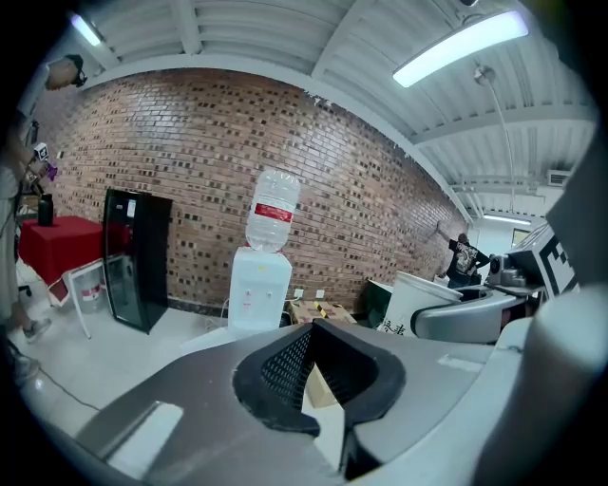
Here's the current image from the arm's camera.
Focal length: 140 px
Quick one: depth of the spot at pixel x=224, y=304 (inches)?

45.6 inches

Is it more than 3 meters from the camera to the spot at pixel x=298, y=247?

No

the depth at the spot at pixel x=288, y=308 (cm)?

131.9 centimeters

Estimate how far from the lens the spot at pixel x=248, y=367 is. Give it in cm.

4.6 centimeters

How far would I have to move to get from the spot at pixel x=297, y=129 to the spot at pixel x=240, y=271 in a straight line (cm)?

126.9 centimeters

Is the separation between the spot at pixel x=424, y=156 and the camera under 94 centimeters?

No

